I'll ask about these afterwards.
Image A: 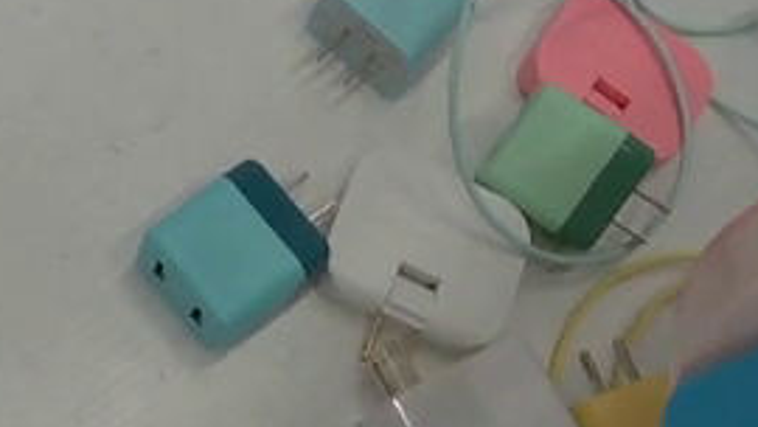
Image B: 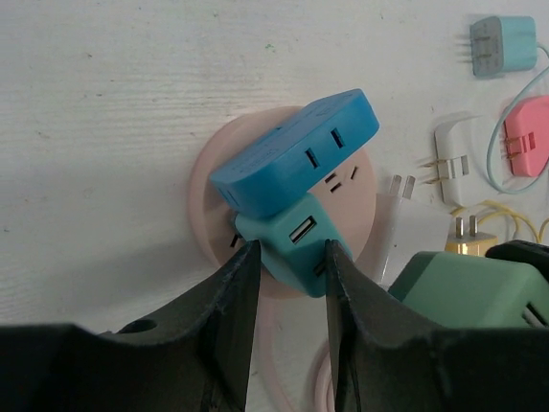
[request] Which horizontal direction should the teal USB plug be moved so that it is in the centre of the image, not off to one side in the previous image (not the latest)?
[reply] right
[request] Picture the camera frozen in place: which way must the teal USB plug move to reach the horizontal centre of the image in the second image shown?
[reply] left
